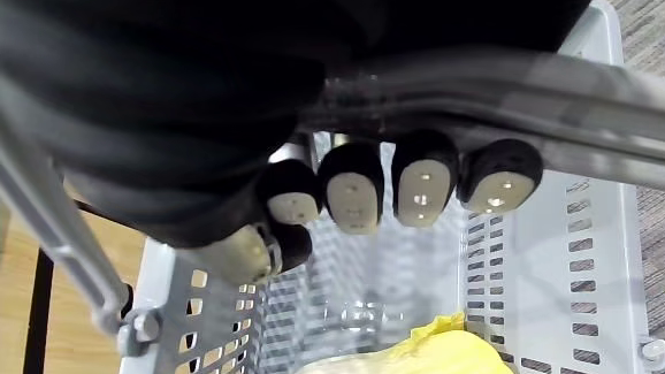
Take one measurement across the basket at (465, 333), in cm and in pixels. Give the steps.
True span ≈ 23.3 cm
Opposite edges: (162, 333), (646, 333)
Apparent span = 646 - 162 = 484 px
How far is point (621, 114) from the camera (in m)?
0.076
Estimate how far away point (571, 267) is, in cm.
21.9
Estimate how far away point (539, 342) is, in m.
0.246
